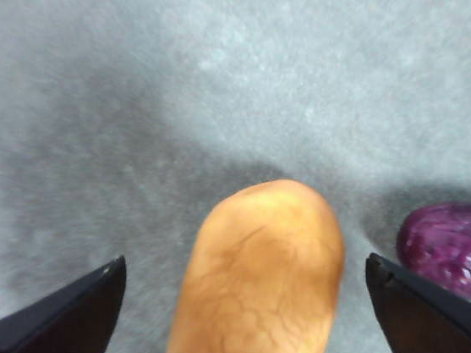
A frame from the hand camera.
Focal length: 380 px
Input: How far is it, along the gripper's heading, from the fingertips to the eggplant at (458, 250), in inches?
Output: 0.5
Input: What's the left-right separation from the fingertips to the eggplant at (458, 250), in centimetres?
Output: 7.9 to the right
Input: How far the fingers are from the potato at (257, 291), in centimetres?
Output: 1.1
